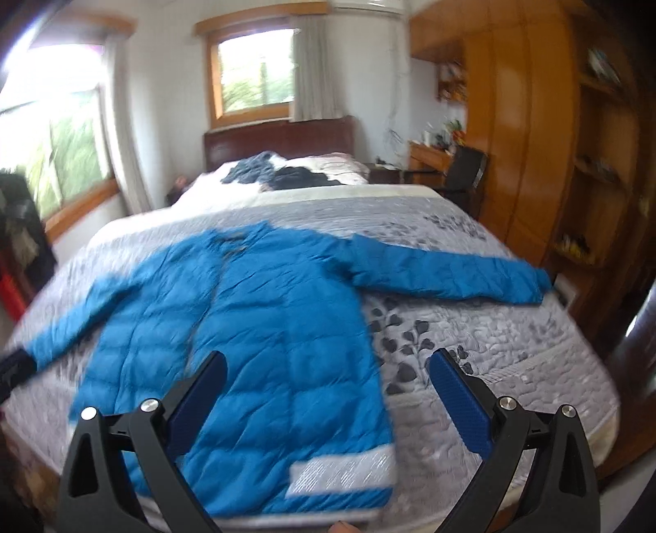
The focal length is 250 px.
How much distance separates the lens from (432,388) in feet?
0.91

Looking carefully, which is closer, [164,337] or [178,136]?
[164,337]

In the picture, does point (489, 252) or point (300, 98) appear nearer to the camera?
point (489, 252)

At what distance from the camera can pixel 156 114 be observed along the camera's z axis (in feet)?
6.74

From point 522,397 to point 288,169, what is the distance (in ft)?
3.80

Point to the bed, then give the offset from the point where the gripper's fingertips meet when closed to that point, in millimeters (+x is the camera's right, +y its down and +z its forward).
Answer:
[513, 348], offset (288, 72, 175)

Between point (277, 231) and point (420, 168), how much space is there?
2.76 m

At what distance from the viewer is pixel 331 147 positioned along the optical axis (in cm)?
278.9

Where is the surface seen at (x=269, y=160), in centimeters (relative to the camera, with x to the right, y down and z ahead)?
(-64.8, -130.6, 249.8)

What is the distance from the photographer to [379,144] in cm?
290.8

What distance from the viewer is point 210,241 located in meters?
0.54

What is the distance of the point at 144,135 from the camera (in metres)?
1.90

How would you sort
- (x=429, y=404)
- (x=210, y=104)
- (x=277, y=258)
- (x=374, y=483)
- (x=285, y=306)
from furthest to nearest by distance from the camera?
(x=210, y=104), (x=277, y=258), (x=285, y=306), (x=429, y=404), (x=374, y=483)

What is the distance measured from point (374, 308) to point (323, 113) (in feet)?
9.66

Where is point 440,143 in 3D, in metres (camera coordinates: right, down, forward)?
(1.477, -1.780, 2.717)

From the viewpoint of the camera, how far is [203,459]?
0.19m

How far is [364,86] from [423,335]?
3.25m

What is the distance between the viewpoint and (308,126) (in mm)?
2607
